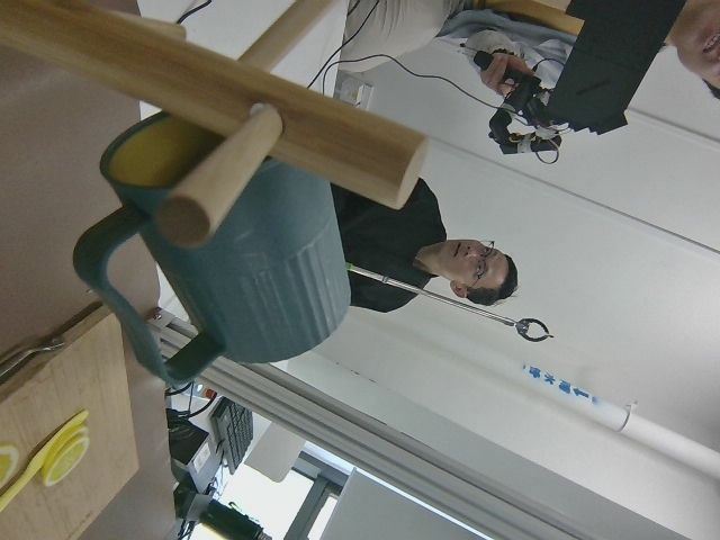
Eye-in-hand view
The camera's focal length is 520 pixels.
farther from camera (point (685, 379) vs point (69, 226)) = point (685, 379)
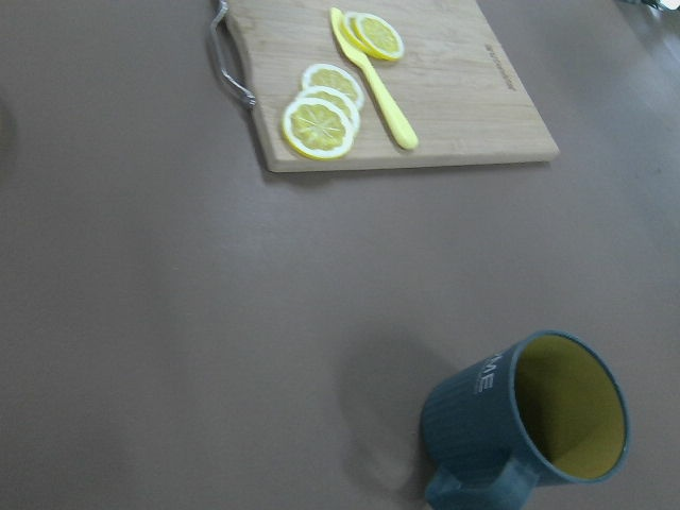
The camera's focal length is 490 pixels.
farther from camera (point (566, 281) vs point (434, 313)) = point (566, 281)
